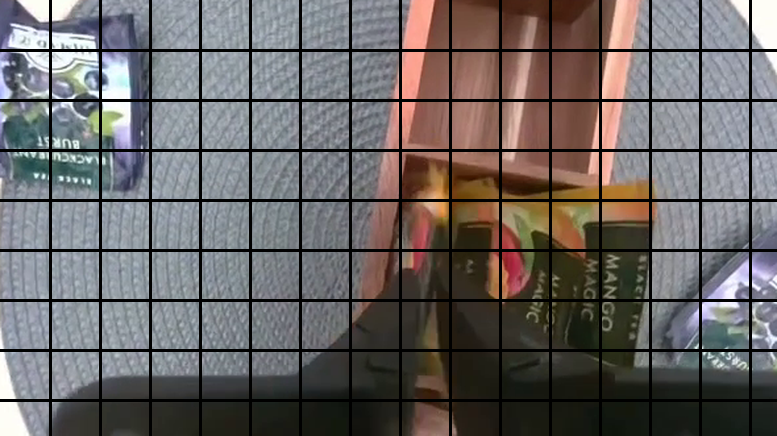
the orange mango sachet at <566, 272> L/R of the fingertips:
right
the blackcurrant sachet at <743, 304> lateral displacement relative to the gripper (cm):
right: 15
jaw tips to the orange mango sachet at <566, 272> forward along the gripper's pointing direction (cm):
2
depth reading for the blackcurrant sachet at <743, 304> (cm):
19
